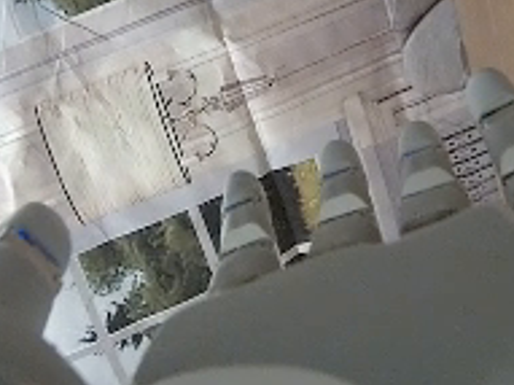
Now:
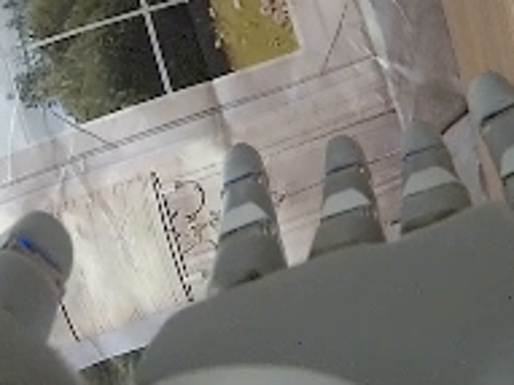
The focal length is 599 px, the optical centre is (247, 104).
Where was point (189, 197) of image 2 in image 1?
[182, 85]
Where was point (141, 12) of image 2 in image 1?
out of view
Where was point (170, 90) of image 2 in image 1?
out of view
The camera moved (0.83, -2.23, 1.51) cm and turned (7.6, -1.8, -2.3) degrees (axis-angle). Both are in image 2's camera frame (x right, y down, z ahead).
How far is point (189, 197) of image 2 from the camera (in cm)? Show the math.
Match in image 1: (182, 85)
Lens distortion: small, but non-square pixels can throw off triangulation
Depth by eye ≈ 53.5 cm
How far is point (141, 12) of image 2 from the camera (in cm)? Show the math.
Match in image 1: out of view, so can't triangulate
Depth by eye ≈ 54.7 cm
